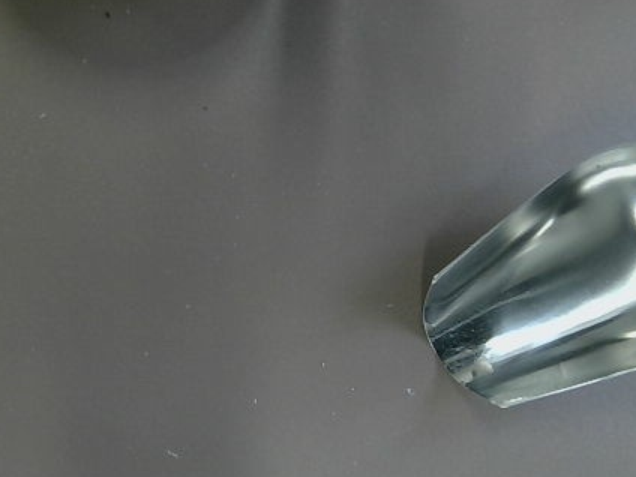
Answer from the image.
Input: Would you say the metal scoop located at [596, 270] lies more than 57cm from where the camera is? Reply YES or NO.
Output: NO
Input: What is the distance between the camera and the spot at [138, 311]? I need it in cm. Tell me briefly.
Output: I'd estimate 33.8cm.
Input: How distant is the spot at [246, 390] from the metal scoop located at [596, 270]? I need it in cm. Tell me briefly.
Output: Around 17.5cm.
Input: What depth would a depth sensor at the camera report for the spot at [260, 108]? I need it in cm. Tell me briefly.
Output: Maybe 34.5cm.
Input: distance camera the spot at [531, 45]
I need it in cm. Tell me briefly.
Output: Approximately 34.7cm.
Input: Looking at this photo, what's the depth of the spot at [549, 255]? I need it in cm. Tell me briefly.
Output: The depth is 31.8cm.
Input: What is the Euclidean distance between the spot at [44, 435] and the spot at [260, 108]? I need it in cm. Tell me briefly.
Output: I get 18.9cm.
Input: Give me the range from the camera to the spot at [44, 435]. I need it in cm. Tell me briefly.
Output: Approximately 33.3cm.
